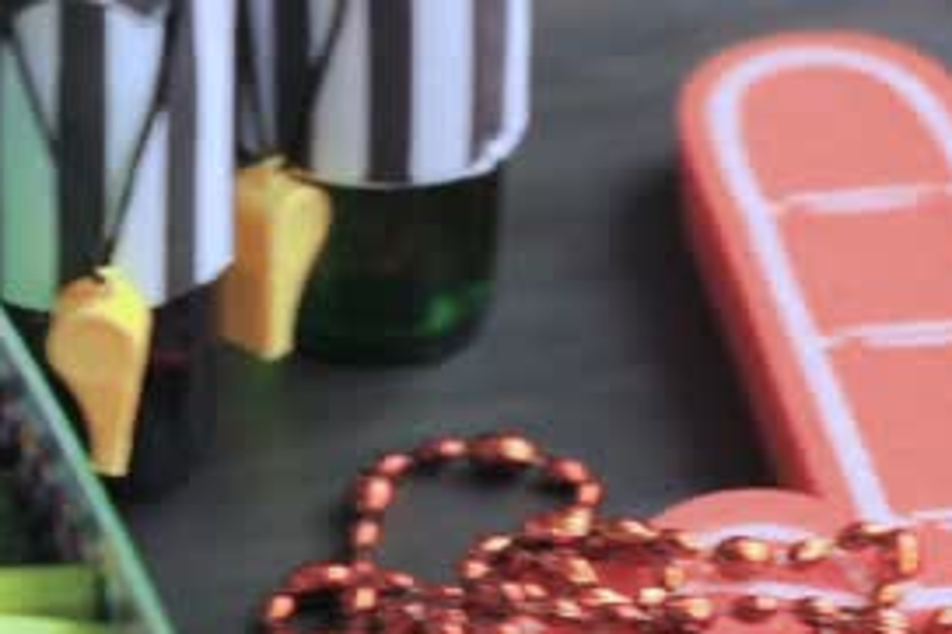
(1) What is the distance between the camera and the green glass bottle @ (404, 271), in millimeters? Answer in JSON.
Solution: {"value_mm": 1173}
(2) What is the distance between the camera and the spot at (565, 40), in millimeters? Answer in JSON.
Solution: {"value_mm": 1324}
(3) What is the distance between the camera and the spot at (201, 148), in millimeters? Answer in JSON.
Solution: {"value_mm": 1070}
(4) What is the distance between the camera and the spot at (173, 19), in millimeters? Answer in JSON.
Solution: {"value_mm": 1051}
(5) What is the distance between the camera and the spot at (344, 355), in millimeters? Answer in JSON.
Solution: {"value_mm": 1189}
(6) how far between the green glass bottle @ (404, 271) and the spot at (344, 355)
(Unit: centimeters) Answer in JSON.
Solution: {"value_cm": 3.0}
